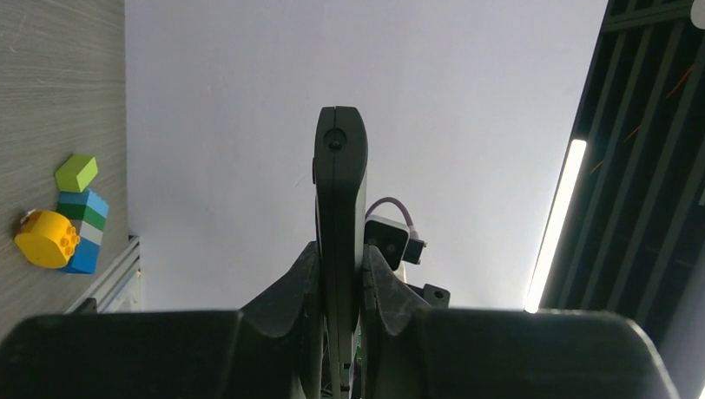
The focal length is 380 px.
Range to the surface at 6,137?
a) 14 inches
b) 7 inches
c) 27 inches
a) 14 inches
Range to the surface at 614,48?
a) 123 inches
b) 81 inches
b) 81 inches
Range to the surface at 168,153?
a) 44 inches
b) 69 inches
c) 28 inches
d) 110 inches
c) 28 inches
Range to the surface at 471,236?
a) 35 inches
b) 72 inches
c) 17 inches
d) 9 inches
a) 35 inches
